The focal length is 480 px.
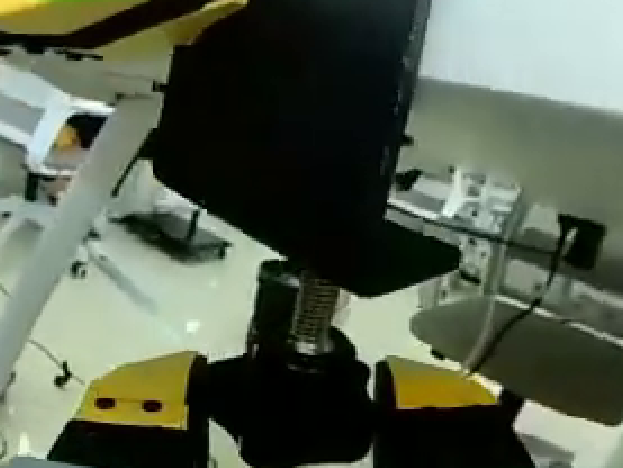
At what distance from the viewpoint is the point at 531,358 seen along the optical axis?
828mm

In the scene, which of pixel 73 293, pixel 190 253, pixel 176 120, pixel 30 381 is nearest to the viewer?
pixel 176 120

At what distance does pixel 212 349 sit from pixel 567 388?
3.205 feet

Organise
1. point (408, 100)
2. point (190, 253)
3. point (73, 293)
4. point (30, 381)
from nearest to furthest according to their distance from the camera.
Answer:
1. point (408, 100)
2. point (30, 381)
3. point (73, 293)
4. point (190, 253)

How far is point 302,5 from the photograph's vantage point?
0.059 meters

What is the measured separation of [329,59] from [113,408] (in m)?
0.074

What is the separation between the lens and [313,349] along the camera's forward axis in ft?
0.323

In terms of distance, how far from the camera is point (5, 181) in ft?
4.968

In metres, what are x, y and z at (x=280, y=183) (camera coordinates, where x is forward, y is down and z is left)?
(0.064, -0.007, 0.004)

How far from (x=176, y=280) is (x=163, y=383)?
1.743 metres

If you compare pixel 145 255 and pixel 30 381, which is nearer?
pixel 30 381

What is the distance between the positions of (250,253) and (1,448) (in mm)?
1678

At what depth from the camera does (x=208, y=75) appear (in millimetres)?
72

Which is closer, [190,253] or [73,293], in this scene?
[73,293]

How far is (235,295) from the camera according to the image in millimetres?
1804

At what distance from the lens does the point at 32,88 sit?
1217mm

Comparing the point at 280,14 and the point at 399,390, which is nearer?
the point at 280,14

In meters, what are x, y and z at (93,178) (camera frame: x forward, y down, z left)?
(0.617, -0.067, 0.306)

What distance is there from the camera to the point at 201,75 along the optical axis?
0.073 meters

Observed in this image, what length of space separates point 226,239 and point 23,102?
1.181 metres

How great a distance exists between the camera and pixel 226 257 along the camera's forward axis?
7.148 ft

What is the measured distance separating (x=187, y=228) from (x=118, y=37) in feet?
7.109

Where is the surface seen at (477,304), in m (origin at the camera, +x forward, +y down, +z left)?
(0.994, 0.166, -0.359)
